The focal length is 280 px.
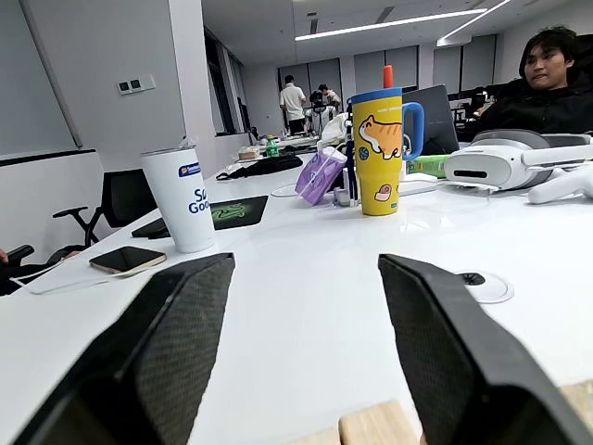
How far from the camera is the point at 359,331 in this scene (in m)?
0.24

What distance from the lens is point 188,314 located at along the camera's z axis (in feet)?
0.23

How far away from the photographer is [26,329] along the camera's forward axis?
0.32m

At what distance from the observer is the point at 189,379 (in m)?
0.07

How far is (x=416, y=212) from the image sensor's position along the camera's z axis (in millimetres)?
505

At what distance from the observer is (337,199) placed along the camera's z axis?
2.048ft

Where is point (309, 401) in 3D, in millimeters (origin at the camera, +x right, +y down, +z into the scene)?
(5, 106, 186)

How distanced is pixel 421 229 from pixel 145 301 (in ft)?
1.40

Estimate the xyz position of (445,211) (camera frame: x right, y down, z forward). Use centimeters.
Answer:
(24.5, -5.3, 48.4)

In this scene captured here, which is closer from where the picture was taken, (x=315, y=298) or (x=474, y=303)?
(x=474, y=303)

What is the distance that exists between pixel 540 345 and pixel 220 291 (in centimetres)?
23.4

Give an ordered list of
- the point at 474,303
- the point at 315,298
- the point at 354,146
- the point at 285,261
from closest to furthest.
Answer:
the point at 474,303, the point at 315,298, the point at 285,261, the point at 354,146

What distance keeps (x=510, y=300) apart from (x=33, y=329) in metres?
0.50

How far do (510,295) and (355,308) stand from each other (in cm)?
14.0

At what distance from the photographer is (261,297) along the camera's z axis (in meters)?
0.31

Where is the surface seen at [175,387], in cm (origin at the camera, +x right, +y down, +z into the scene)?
(-2.8, 3.2, 6.3)

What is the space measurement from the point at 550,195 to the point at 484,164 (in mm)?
123

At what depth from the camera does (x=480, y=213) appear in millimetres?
455

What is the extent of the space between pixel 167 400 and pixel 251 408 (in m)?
0.15

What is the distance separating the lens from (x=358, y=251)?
0.39 meters

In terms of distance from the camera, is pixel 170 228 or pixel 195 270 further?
pixel 170 228

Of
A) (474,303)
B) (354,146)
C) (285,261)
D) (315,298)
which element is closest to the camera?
(474,303)

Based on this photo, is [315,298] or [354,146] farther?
[354,146]
